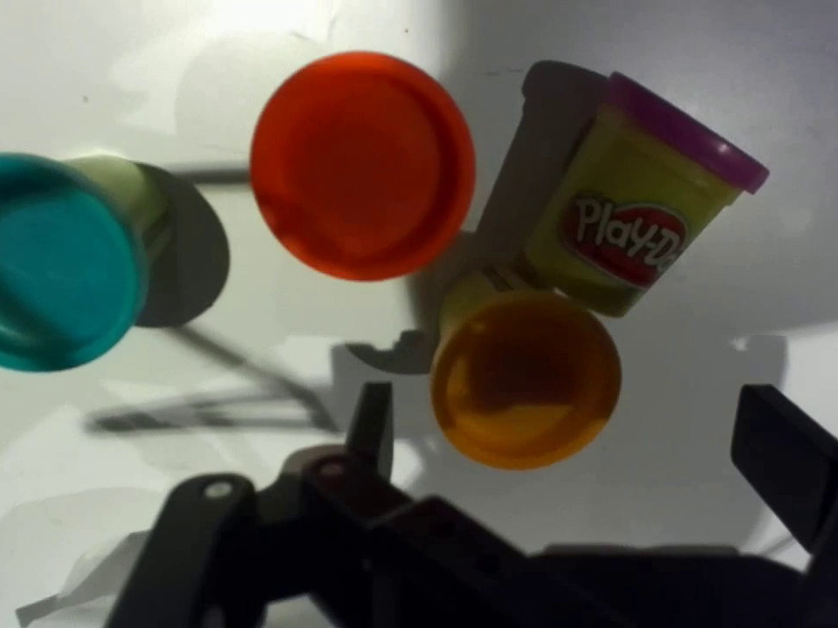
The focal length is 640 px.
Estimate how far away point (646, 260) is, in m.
0.173
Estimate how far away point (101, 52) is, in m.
0.179
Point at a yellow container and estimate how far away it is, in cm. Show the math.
Pixel: (525, 369)
Endpoints: (441, 339), (606, 422)
Size in pixels = sqrt((606 - 441)^2 + (422 - 339)^2) = 185 px
Actual size: about 5.2 cm
Distance = focal length * actual size / size in pixels = 640 * 5.2 / 185 = 18.0 cm
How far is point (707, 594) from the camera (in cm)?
8.7
